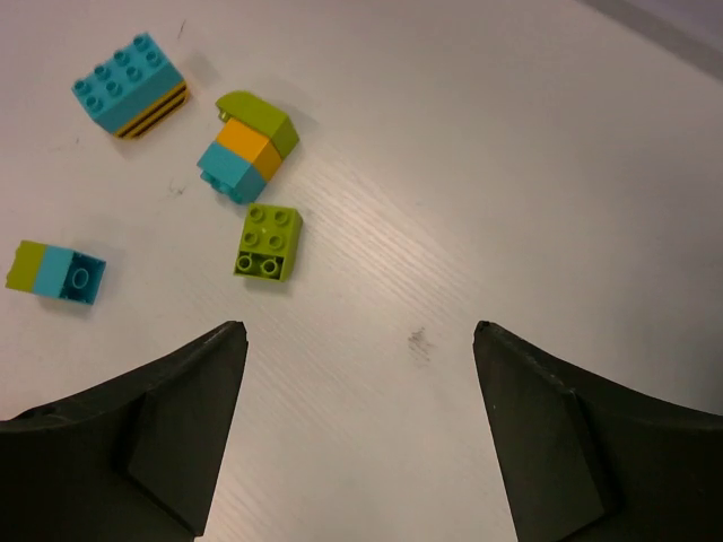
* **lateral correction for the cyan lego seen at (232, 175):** 0.08 meters left
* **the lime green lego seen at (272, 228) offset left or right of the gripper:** 0.05 meters left
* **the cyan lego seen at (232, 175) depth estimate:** 0.27 meters
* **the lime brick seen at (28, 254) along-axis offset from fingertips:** 0.10 meters
